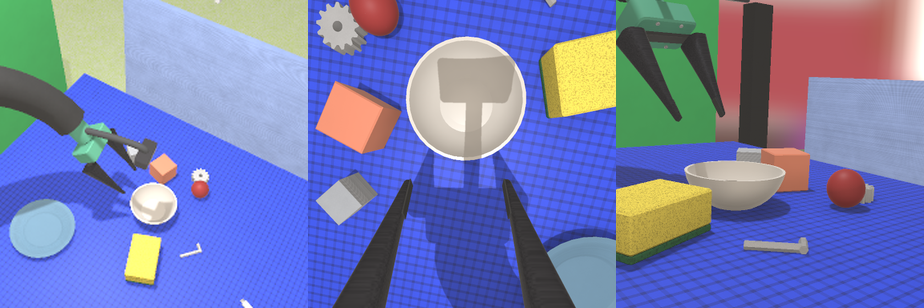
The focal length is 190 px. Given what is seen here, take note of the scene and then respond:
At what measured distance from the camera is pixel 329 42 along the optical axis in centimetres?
19.0

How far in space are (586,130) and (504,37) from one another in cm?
13.3

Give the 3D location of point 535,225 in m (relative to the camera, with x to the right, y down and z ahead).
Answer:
(0.087, 0.085, 0.224)

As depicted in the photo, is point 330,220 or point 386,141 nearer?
point 386,141

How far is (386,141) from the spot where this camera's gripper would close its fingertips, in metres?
0.122

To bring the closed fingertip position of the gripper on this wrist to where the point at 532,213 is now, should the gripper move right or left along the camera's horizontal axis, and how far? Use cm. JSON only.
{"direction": "right", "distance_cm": 8.6}

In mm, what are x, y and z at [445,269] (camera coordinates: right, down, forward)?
(-20, 145, 237)

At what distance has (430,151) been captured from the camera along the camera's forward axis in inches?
8.53

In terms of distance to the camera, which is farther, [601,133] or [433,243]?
[433,243]

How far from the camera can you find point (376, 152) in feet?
0.721

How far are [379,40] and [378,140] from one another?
0.108m

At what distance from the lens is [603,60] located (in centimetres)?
16.0

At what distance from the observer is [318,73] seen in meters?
0.210

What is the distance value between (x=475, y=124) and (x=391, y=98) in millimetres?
99

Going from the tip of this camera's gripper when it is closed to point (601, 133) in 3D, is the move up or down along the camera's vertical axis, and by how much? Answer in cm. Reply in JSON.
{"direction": "up", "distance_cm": 4.2}

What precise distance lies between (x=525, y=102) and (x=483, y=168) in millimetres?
86

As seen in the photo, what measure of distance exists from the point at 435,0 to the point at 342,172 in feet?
0.711

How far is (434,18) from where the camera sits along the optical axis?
197 mm

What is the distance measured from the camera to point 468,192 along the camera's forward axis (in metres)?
0.221

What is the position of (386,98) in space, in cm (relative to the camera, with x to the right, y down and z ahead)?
(-8.5, -6.2, 21.0)

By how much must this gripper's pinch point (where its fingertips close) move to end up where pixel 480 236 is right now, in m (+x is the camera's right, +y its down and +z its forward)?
(0.026, 0.081, 0.100)

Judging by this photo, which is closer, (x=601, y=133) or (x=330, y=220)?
(x=601, y=133)

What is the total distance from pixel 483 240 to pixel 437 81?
0.625 ft

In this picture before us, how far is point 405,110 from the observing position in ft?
0.694

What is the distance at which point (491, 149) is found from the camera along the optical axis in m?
0.179
